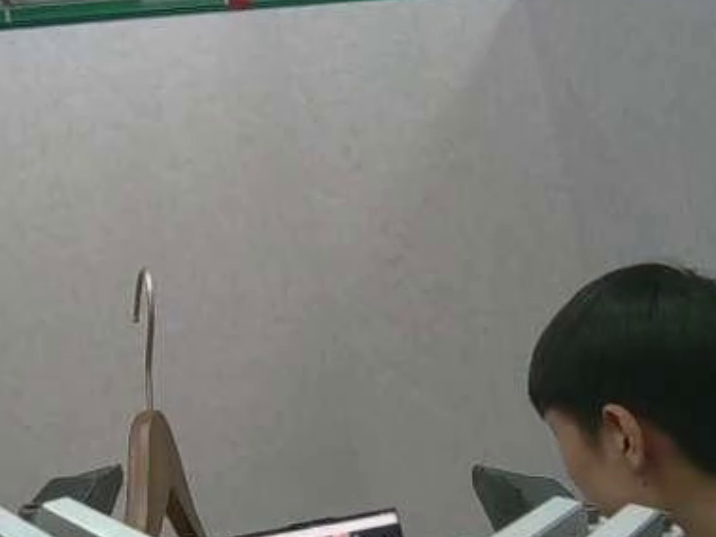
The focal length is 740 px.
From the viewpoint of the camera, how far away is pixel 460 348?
1722mm

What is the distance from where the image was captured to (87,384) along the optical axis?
59.57 inches

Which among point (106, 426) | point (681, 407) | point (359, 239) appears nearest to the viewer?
point (681, 407)

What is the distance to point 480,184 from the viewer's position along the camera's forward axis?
1832mm

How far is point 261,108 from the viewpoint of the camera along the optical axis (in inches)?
68.97

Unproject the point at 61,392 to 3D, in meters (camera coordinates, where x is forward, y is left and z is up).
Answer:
(1.496, 0.629, -0.262)

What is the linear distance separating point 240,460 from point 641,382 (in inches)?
41.94

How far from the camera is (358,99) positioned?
1.812 m

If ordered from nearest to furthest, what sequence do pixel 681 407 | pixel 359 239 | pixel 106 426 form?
pixel 681 407 → pixel 106 426 → pixel 359 239

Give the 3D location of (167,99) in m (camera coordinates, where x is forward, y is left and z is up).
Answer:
(1.704, 0.445, 0.395)

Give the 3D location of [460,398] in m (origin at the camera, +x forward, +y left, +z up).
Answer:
(1.695, -0.226, -0.293)

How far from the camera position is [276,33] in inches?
71.09

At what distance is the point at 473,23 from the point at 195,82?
2.353 ft

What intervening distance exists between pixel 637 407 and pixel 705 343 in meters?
0.076

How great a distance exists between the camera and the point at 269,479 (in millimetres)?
1555

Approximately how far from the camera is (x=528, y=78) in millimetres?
1930

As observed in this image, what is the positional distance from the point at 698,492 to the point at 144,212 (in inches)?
50.27

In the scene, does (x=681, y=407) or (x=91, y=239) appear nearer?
(x=681, y=407)

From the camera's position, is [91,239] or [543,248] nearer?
[91,239]

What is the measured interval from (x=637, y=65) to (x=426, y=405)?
827mm

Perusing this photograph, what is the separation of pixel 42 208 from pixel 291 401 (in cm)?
70.0

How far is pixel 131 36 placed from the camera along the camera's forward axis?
1.709 m

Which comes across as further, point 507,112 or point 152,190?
point 507,112
